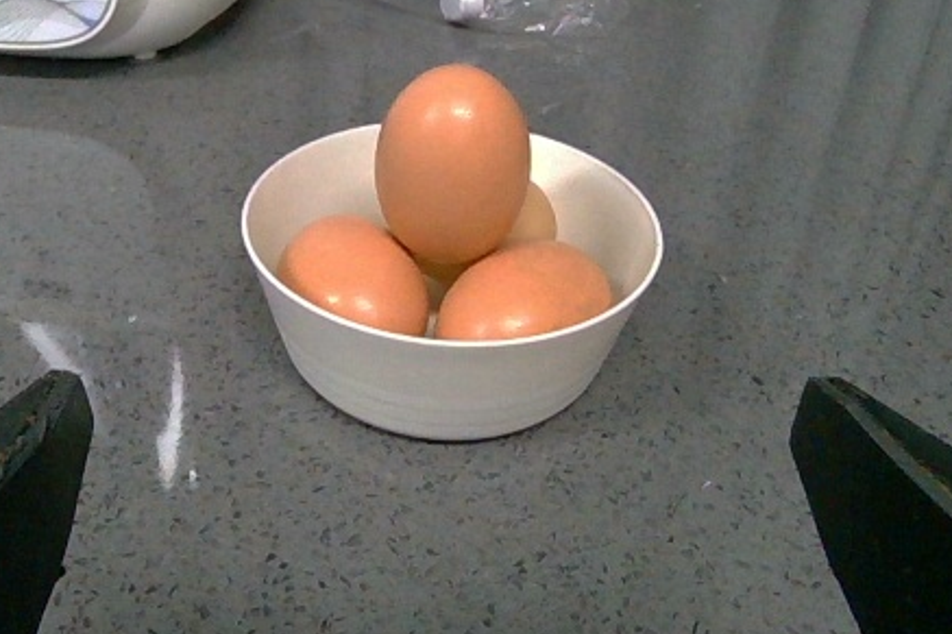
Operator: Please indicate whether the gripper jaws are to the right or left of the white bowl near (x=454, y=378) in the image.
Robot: left
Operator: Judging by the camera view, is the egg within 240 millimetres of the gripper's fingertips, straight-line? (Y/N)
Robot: Y
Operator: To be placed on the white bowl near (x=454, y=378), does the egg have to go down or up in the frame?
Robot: down
